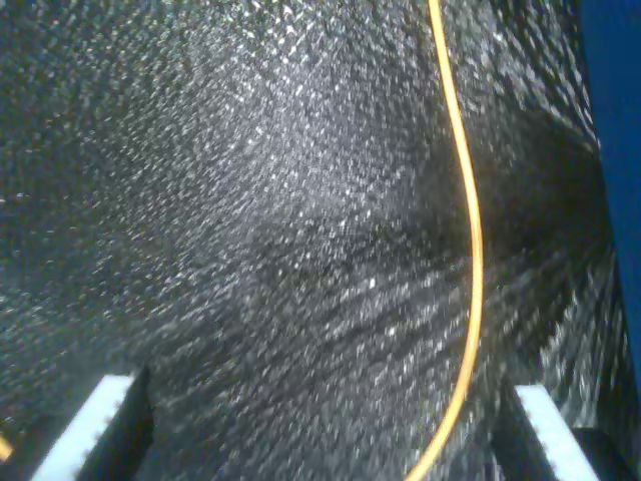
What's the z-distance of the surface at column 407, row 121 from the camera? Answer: about 375mm
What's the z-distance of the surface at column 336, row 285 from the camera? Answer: about 362mm
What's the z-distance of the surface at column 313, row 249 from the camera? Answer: about 365mm
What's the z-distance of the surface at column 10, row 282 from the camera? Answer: about 362mm
